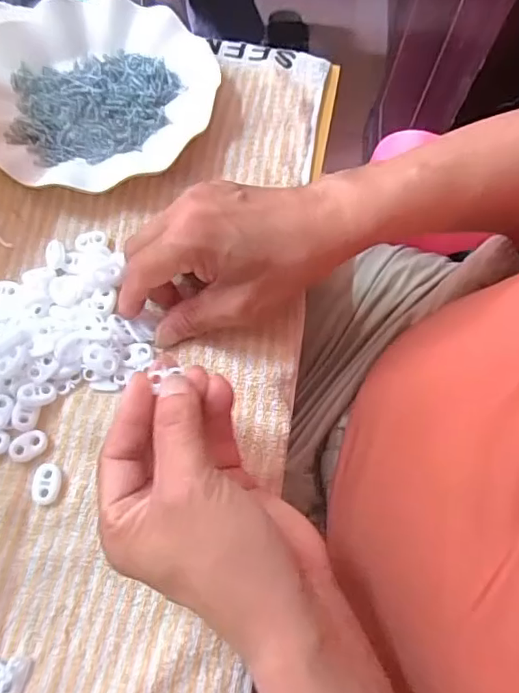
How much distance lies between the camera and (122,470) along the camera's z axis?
0.846ft

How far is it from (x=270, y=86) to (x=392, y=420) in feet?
0.924

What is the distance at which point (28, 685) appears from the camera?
0.275 meters

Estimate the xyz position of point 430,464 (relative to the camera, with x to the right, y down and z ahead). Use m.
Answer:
(0.081, 0.056, 0.273)

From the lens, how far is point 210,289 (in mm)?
314

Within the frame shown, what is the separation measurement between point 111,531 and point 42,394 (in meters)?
0.109

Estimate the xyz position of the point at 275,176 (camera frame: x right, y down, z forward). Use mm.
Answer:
(11, -124, 395)

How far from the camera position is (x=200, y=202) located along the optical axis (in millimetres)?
296

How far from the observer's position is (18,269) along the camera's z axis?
357 millimetres

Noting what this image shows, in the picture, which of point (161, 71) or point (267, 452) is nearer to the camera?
point (267, 452)

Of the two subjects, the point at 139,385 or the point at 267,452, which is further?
the point at 267,452

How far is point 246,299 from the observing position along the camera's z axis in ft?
1.010

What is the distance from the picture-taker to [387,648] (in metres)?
0.273

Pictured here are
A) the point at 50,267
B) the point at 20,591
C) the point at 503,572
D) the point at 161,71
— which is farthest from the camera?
the point at 161,71

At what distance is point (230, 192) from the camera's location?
310 millimetres

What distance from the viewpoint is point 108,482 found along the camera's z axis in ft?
0.833

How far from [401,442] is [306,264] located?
10.7cm

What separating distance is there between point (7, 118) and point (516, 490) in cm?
40.1

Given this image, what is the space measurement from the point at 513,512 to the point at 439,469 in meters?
0.038

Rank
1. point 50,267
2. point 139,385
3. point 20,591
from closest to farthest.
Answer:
point 139,385, point 20,591, point 50,267

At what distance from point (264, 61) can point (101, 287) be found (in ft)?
0.781

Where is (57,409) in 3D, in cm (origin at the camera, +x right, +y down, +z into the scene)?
(-12.3, 3.8, 32.5)
